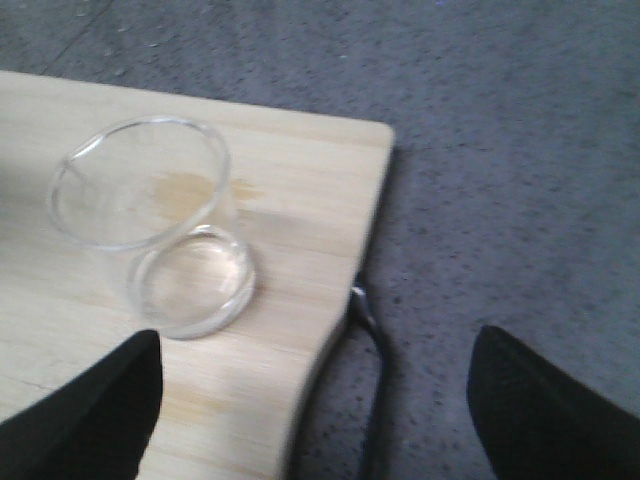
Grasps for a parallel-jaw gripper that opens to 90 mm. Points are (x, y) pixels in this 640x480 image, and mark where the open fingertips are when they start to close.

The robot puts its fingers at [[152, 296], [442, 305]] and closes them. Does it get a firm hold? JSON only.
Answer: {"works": false, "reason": "finger_hits_object"}

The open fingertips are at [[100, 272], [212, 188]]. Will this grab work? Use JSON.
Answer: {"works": false, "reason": "too_narrow"}

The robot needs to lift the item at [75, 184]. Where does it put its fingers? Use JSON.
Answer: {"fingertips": [[60, 276], [235, 167]]}

